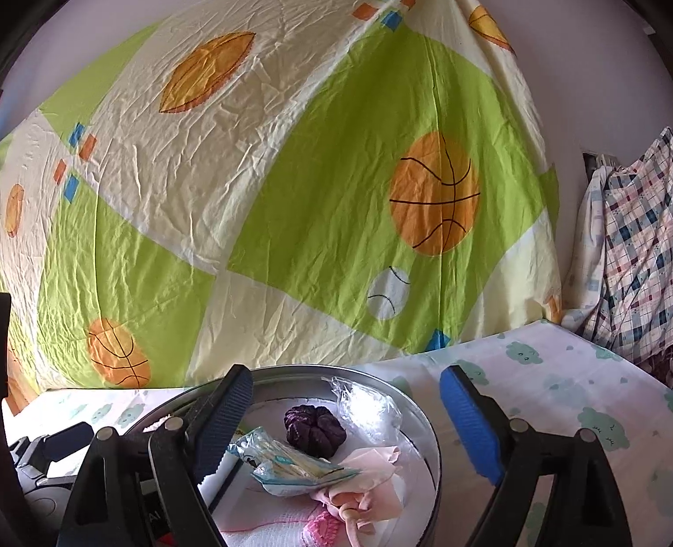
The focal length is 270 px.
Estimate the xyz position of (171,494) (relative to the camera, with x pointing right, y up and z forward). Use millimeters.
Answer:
(-40, -50, 38)

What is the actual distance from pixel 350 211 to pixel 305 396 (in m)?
0.228

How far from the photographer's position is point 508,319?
36.7 centimetres

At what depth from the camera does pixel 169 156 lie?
0.283m

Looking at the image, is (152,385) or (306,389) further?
(152,385)

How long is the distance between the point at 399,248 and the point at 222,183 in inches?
9.38

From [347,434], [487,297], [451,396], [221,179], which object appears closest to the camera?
[451,396]

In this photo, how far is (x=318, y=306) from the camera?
0.361 metres

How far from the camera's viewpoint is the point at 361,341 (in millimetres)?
365

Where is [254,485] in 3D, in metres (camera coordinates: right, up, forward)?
(-0.059, -0.145, 0.139)

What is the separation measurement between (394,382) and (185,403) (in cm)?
24.4

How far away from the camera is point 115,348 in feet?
1.063

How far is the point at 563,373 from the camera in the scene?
21.8 centimetres

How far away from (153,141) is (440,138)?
389 millimetres

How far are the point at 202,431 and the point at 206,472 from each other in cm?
1.3

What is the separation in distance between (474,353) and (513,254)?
156 millimetres

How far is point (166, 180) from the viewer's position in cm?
28.8

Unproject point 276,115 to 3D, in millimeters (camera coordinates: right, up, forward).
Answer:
(-75, 197, 289)

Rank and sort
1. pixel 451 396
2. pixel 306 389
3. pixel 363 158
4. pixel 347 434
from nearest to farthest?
1. pixel 451 396
2. pixel 347 434
3. pixel 306 389
4. pixel 363 158

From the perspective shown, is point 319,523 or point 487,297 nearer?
point 319,523

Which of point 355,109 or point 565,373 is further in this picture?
point 355,109

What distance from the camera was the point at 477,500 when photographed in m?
0.123

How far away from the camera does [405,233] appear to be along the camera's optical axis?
33.8 centimetres
